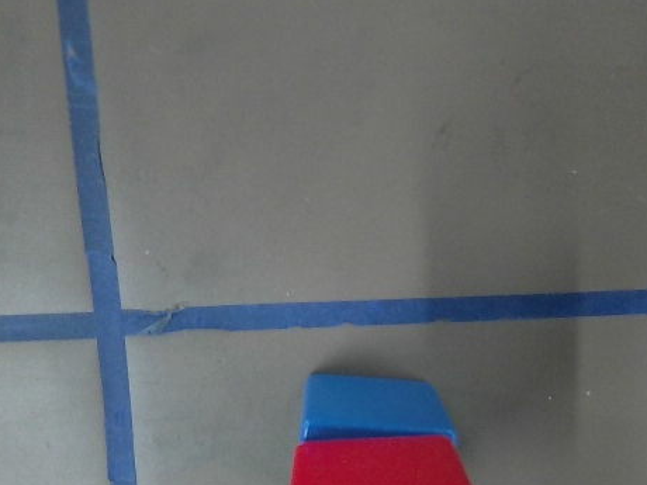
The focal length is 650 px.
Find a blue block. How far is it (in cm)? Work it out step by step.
Location: (342, 405)
Opposite edges: (304, 407), (444, 410)
Apparent size = sqrt((444 - 304)^2 + (410 - 407)^2) = 140 px
Actual size ≈ 4.7 cm
Depth = focal length * actual size / apparent size = 650 * 4.7 / 140 = 21.8 cm
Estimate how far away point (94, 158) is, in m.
0.226
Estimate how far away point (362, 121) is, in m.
0.230
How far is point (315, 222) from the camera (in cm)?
23.6
